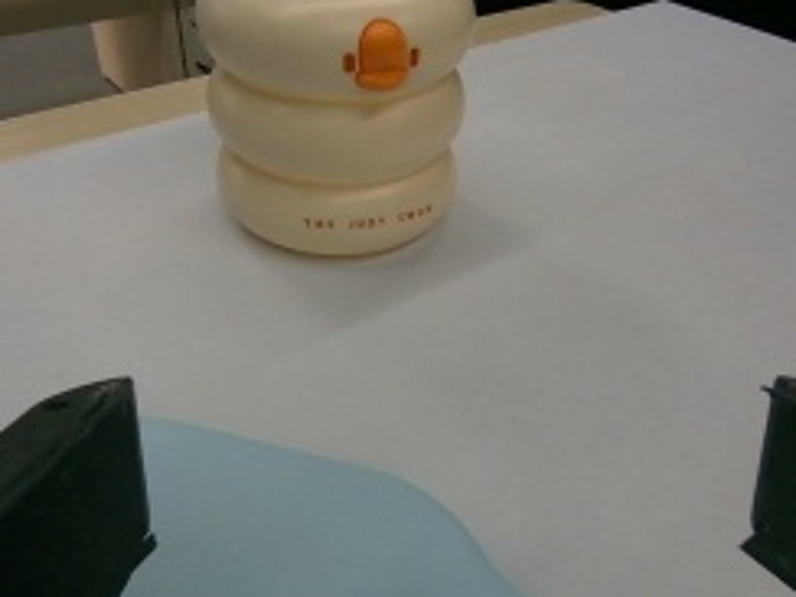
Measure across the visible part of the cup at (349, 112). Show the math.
Real size ≈ 9.6 cm
Edge pixels: (210, 112), (461, 112)
Size in pixels = 461 − 210 = 251 px
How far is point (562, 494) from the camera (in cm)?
21.5
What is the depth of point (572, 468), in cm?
22.3
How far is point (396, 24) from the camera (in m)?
0.231
